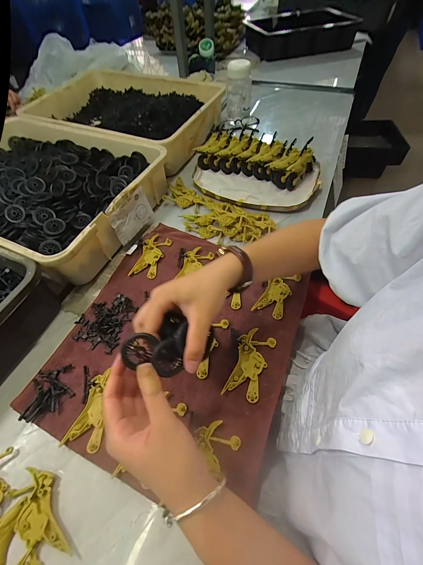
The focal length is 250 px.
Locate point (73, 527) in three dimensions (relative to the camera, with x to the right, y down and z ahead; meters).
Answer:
(-0.156, 0.276, 0.277)

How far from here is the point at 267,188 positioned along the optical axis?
594 mm

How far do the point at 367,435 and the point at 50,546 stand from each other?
1.149ft

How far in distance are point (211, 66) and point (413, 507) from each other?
1211 millimetres

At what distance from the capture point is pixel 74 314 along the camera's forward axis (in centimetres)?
43.2

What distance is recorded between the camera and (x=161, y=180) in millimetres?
568

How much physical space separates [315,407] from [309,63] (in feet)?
4.185

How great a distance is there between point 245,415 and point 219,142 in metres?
0.626

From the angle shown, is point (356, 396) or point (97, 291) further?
point (97, 291)

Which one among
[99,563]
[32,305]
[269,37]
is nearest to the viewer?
[99,563]

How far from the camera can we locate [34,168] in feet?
1.709

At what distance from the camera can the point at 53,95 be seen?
0.733 meters

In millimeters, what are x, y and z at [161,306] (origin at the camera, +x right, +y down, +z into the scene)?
(-50, 25, 249)

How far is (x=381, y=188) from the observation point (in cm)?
179.7

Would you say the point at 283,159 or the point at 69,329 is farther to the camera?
the point at 283,159

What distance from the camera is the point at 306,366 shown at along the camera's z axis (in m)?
0.389

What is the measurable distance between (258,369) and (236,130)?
728mm

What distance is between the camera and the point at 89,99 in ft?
2.695

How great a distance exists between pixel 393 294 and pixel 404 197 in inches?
4.12

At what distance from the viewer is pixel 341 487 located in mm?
193

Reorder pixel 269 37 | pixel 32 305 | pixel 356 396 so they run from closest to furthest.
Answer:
1. pixel 356 396
2. pixel 32 305
3. pixel 269 37

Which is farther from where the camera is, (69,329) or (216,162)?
(216,162)

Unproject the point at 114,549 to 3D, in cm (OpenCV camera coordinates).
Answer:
(-10.7, 29.2, 26.9)
